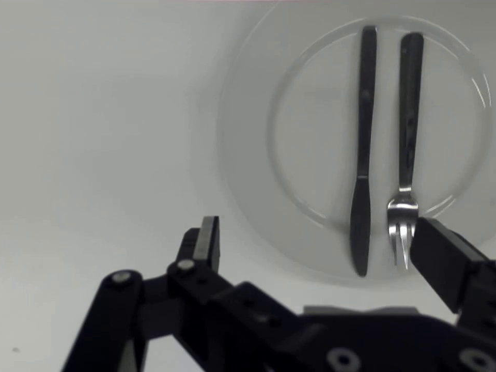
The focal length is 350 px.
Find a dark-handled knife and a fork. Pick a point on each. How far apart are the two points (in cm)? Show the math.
Dark-handled knife: pixel (365, 150), depth ≈ 29.7 cm
Fork: pixel (406, 123), depth ≈ 28.9 cm
Gap in the image plane ≈ 3.8 cm
Depth gap = 29.7 − 28.9 = 0.8 cm
Total distance = √(gap in the image plane² + depth gap²) = √(3.8² + 0.8²) = 3.9 cm
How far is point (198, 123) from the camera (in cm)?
31.1
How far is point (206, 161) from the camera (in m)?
0.32
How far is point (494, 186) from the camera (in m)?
0.30
